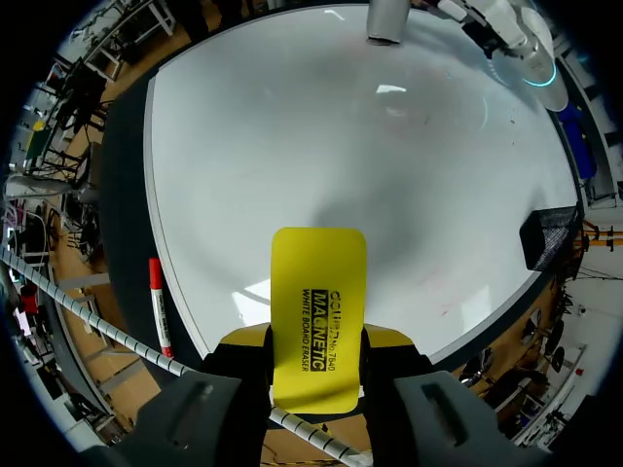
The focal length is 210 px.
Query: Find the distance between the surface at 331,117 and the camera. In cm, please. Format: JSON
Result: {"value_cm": 18.7}
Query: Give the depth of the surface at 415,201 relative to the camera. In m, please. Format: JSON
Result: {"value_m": 0.185}
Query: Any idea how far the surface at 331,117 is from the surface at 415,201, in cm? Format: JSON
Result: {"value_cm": 12.2}
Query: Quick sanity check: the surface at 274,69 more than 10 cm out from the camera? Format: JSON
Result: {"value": true}
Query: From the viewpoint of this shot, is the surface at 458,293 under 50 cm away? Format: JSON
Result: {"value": true}
